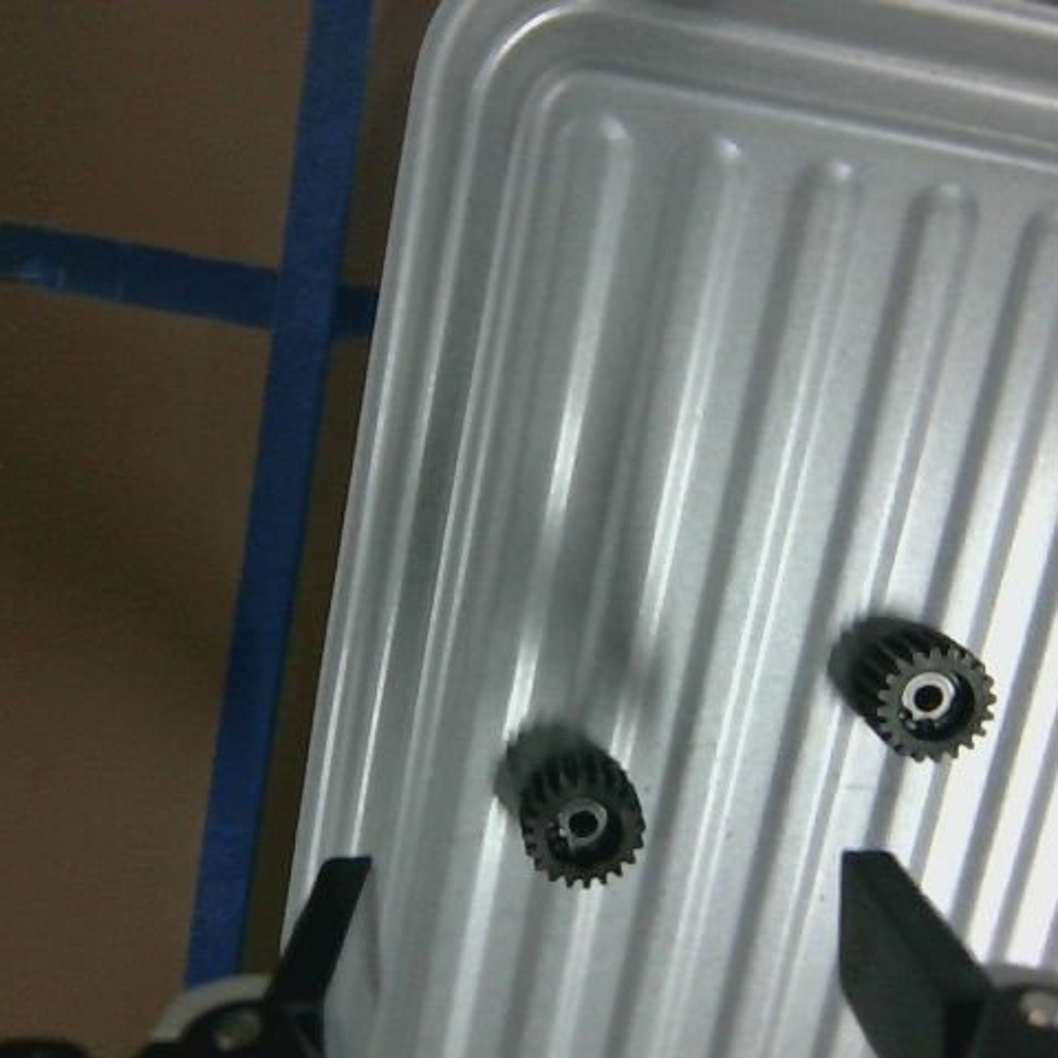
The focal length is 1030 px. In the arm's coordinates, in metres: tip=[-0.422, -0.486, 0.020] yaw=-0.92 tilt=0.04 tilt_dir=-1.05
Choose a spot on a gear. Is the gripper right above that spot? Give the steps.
Gear: at (580, 810)
Where the gripper would land: (593, 849)
Gap right in the image ≈ -0.002 m
Gap up in the image ≈ 0.006 m
Image right, in the arm's axes = (cos(yaw), sin(yaw)) = (cos(-0.92), sin(-0.92)) = (0.606, -0.796)
Image up, in the arm's axes = (-sin(yaw), cos(yaw)) = (0.796, 0.606)
Move = gap right × image right + gap up × image up = -0.002 × (0.606, -0.796) + 0.006 × (0.796, 0.606) = (0.004, 0.005) m
Target = tip + move = (-0.422, -0.486) + (0.004, 0.005) = (-0.418, -0.481) m
Distance to move = √(0.004² + 0.005²) = 0.006 m
Lined up (within 0.02 m)? 0.006 < 0.02, so yes
